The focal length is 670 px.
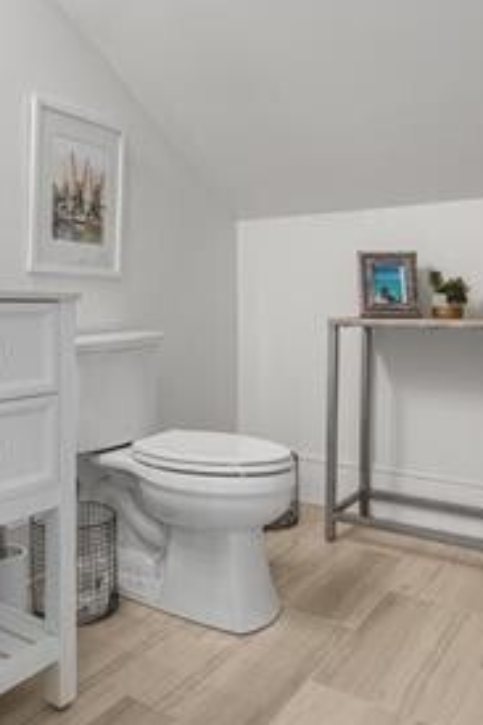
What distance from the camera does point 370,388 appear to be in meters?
2.70

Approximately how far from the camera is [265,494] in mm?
1683

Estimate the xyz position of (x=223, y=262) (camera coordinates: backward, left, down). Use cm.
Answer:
(-288, 9, -44)

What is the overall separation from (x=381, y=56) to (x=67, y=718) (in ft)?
6.36

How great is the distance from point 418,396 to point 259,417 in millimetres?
684

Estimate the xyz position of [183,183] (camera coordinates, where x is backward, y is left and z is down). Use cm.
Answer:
(-260, 24, -72)

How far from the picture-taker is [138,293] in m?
2.37

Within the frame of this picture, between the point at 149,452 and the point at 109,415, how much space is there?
0.66 feet

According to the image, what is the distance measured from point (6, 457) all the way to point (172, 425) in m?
1.36

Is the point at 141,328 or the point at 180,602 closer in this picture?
the point at 180,602

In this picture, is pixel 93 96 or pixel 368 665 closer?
pixel 368 665

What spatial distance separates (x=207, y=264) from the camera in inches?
109

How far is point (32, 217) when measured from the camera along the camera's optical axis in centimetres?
189

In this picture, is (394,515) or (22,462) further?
(394,515)

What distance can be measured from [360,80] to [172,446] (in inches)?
51.0

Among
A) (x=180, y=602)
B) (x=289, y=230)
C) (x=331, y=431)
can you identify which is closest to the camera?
(x=180, y=602)

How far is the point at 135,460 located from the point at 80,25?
1.40 meters

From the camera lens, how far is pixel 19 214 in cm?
186

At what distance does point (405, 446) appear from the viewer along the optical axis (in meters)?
2.69

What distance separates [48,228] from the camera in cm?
195

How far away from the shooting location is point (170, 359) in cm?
255

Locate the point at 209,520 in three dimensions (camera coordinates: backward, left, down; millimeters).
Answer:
(-1711, 92, 385)

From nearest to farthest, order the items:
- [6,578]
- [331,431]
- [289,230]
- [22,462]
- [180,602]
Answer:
[22,462], [6,578], [180,602], [331,431], [289,230]
